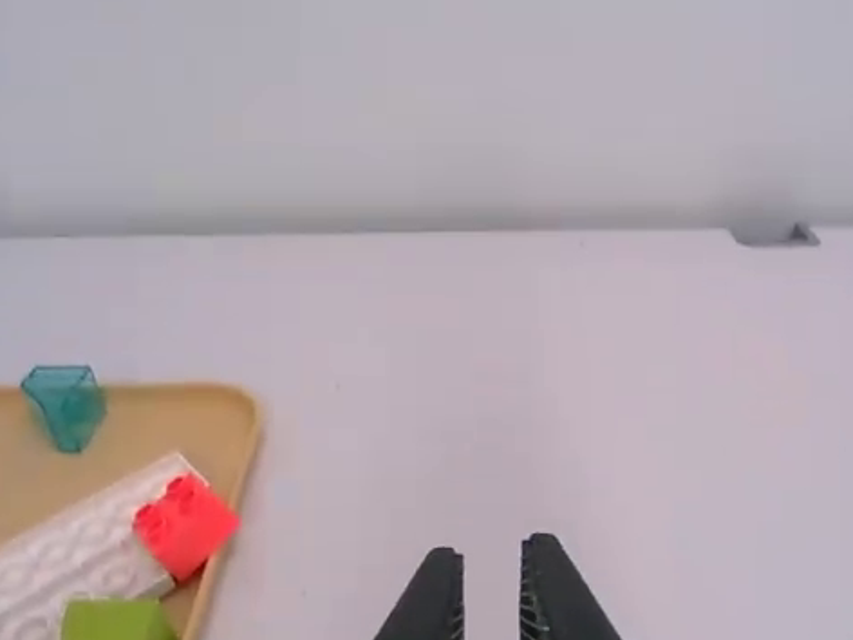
| fingertip-to-red block seen at (185, 525) distance | 24 cm |
